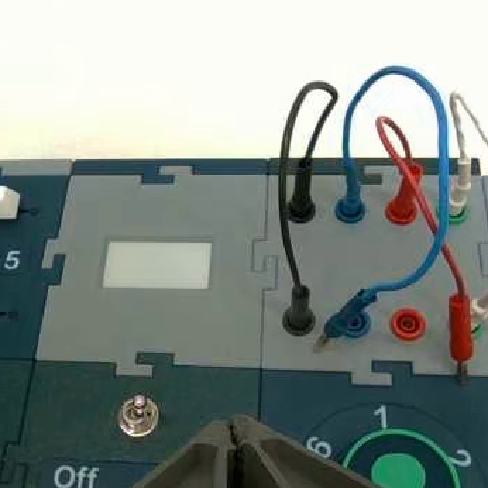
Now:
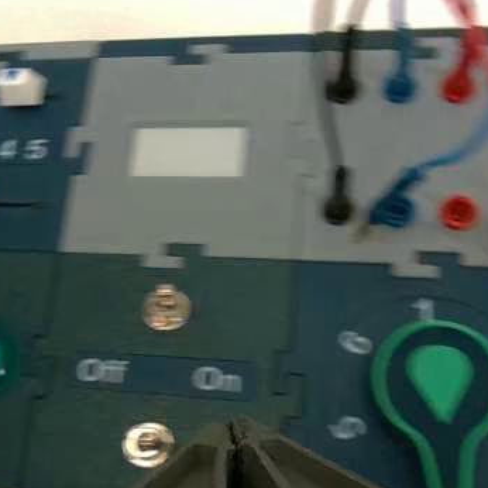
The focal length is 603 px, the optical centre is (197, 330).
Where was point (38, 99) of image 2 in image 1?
[14, 213]
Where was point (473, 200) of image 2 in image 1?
[419, 313]
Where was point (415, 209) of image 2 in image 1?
[369, 321]
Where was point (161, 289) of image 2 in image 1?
[135, 398]
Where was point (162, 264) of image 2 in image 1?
[135, 372]
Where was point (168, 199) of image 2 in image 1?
[139, 309]
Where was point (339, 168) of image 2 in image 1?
[298, 283]
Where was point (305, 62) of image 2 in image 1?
[263, 184]
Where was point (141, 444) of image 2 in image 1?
out of view
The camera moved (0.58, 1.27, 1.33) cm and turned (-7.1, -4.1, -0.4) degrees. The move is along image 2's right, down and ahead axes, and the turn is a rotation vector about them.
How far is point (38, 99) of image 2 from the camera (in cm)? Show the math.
In image 1: (14, 213)
Lens distortion: small
Without the rotation = (14, 213) rotated by (7.1, 4.1, 0.4) degrees = (56, 135)
Disparity in y = 135 − 99 = 36 px
Pixels from centre = 135 − 330 = -195 px
Depth = (focal length × move down − pixels from centre × move ahead) ÷ disparity = (603 × 1.27 − (-195) × 1.33) ÷ 36 = (765.81 − (-259.35)) ÷ 36 = 1025.16 ÷ 36 = 28.5 cm
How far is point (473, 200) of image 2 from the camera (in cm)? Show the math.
In image 1: (419, 313)
Lens distortion: small
Without the rotation = (419, 313) rotated by (7.1, 4.1, 0.4) degrees = (473, 238)
Disparity in y = 238 − 200 = 38 px
Pixels from centre = 238 − 330 = -92 px
Depth = (focal length × move down − pixels from centre × move ahead) ÷ disparity = (603 × 1.27 − (-92) × 1.33) ÷ 38 = (765.81 − (-122.36)) ÷ 38 = 888.17 ÷ 38 = 23.4 cm
